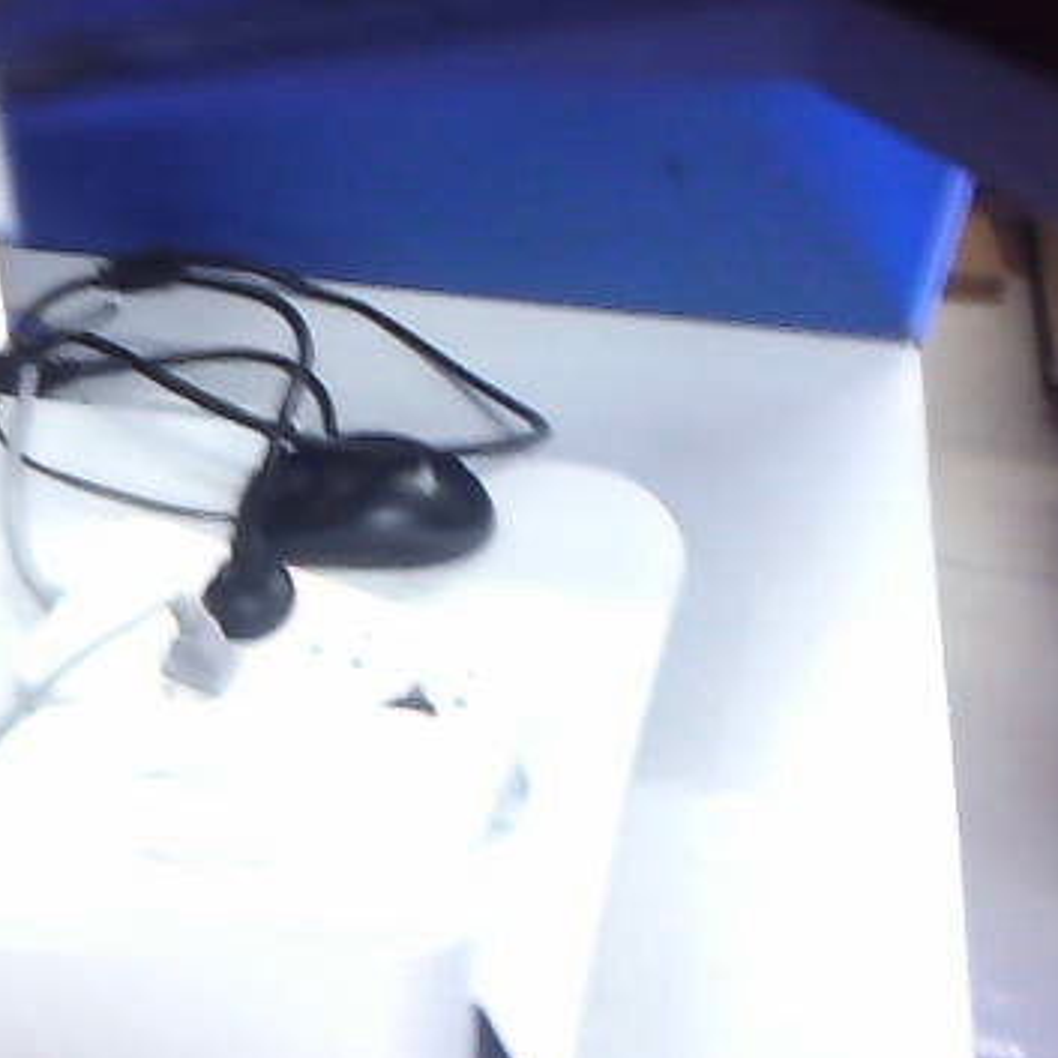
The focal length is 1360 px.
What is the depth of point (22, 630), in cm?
56.2
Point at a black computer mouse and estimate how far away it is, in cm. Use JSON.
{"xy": [373, 499], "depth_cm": 56.8}
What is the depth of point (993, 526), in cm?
169.7
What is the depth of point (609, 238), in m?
0.756
